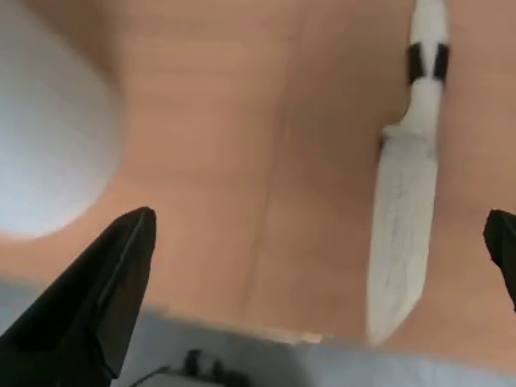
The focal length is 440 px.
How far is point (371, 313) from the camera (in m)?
0.314
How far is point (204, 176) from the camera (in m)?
0.373
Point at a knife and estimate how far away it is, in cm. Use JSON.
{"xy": [407, 156], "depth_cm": 33.1}
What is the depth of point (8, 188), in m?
0.312
